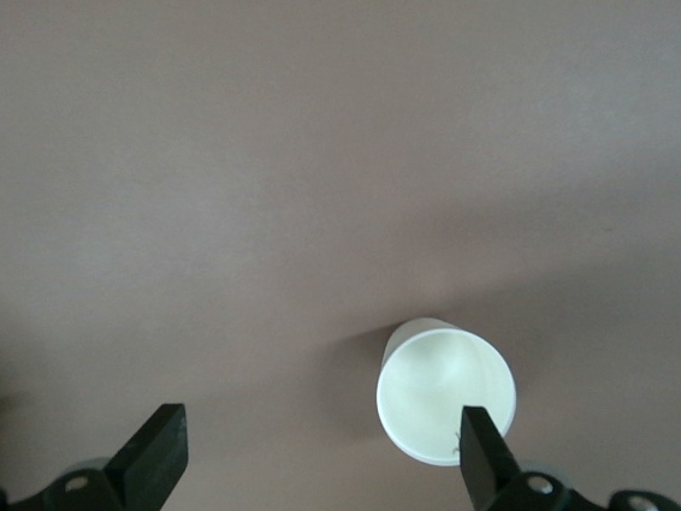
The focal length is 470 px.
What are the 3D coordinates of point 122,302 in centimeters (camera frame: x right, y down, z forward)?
(-16.0, 3.4, 34.4)

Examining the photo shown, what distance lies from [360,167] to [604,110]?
0.585 ft

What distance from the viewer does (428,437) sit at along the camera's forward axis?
28.2cm

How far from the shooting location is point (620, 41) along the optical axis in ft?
1.05

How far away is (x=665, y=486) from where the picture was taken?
341mm

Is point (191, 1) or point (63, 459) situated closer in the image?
point (191, 1)

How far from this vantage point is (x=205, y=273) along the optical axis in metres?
0.34

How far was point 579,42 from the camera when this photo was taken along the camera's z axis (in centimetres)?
32.1

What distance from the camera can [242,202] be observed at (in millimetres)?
336

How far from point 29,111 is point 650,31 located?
0.44 metres

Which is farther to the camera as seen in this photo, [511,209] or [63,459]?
[63,459]

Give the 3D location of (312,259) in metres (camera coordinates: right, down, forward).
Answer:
(-0.020, 0.003, 0.337)

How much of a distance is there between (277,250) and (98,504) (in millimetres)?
246

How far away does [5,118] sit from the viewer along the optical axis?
33.7 cm

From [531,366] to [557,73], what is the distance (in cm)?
21.1

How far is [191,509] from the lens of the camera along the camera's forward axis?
0.35 m

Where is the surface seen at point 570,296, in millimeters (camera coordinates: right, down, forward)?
(168, 30, 334)

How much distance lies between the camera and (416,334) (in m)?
0.28

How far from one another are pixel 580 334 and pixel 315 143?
0.778 feet

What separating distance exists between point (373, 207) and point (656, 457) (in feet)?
0.93
